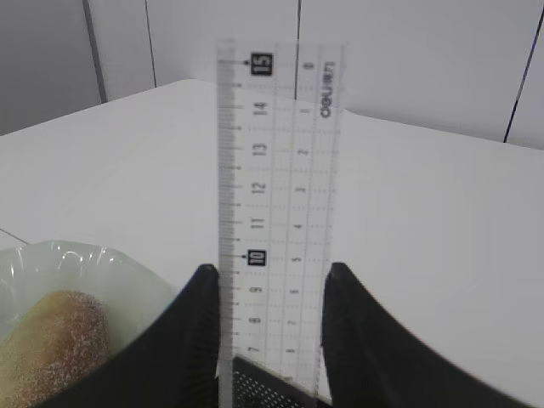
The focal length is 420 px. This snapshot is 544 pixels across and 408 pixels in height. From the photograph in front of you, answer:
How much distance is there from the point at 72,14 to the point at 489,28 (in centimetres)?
96.3

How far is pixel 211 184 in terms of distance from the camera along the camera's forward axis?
1.817 ft

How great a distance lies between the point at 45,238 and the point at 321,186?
1.414 ft

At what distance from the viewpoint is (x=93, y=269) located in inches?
13.34

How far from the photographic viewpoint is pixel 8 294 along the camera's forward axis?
0.33 m

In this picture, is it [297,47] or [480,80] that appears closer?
[297,47]

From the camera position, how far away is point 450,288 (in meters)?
0.38

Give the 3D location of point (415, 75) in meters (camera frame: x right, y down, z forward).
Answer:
(0.252, -0.201, 0.749)

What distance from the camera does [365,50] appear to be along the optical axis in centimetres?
77.6

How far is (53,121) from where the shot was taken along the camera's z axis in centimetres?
76.5

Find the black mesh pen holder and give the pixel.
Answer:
[272,387]

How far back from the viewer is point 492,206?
514 mm

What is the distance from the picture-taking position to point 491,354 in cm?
31.9

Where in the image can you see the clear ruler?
(277,212)

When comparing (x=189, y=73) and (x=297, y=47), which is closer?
(x=297, y=47)

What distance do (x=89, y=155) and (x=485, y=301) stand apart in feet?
1.81

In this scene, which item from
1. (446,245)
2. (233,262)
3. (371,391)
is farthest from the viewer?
(446,245)

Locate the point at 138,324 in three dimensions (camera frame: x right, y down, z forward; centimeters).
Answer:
(-9.6, 9.8, 30.0)

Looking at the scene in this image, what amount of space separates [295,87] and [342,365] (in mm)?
63
